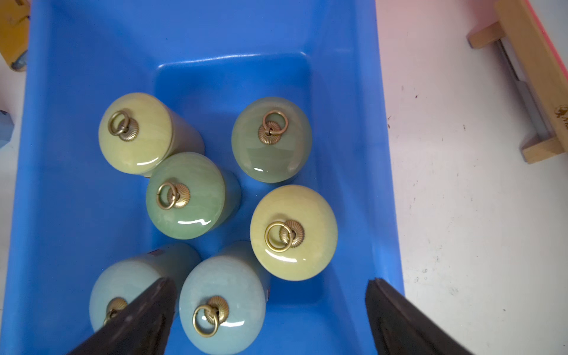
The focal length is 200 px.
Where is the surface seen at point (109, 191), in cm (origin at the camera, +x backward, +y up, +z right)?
(-24.7, -1.7, -20.5)

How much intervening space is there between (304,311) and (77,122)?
1.084 feet

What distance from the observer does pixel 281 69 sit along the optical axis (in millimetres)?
293

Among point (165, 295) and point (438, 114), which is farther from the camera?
point (438, 114)

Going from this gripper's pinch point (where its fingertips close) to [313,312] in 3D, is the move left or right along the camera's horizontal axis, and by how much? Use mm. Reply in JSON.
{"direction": "right", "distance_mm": 47}

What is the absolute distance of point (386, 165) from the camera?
15.3cm

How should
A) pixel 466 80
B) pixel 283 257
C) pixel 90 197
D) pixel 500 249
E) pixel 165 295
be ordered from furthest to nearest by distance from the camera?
pixel 466 80, pixel 500 249, pixel 90 197, pixel 283 257, pixel 165 295

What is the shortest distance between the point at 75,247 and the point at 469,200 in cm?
46.9

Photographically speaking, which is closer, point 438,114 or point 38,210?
point 38,210

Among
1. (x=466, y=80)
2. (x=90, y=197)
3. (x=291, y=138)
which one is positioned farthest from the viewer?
(x=466, y=80)

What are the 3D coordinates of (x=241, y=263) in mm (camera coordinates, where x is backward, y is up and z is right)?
(-188, -76, -32)

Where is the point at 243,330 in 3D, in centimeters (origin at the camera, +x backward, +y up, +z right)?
(-17.8, -12.8, -2.8)

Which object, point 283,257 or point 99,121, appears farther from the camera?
point 99,121

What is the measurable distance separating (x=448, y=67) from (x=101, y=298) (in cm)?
48.3

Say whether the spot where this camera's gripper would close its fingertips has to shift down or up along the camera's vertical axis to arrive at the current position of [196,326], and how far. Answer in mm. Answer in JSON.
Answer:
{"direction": "down", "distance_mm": 71}

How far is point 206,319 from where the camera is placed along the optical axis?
17.2 centimetres

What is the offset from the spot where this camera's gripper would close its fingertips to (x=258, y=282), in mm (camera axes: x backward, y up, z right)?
(-94, -43, -16)

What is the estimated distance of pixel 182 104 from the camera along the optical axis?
30.1 centimetres

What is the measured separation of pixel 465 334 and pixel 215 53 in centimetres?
48.0

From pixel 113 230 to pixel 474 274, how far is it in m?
0.457

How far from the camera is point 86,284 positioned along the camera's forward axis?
223 millimetres

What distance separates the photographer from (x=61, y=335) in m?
0.195

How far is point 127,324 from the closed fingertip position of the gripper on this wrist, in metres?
0.058

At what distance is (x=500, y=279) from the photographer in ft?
0.807

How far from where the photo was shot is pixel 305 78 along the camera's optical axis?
289mm

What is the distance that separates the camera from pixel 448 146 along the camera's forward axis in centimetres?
26.7

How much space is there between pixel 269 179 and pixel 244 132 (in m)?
0.049
